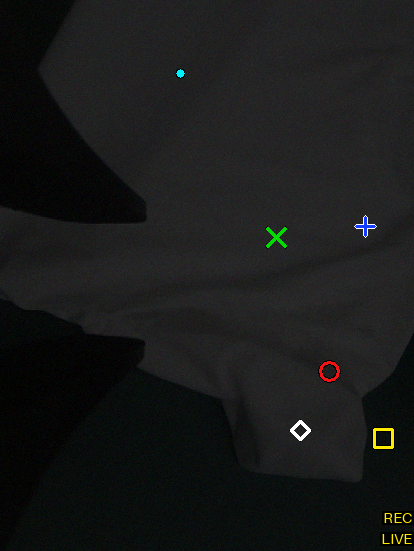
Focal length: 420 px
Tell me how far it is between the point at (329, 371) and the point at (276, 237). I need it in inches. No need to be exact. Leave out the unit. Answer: 4
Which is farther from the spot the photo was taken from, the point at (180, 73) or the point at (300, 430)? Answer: point at (180, 73)
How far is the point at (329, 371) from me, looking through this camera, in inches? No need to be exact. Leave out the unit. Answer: 12
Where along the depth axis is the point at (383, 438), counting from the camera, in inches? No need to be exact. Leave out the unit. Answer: 13
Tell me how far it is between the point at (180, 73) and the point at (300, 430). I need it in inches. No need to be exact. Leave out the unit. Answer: 11
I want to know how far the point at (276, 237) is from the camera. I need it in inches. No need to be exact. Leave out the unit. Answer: 13
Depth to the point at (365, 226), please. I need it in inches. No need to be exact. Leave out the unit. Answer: 14
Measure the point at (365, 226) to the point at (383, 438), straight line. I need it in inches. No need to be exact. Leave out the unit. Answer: 7
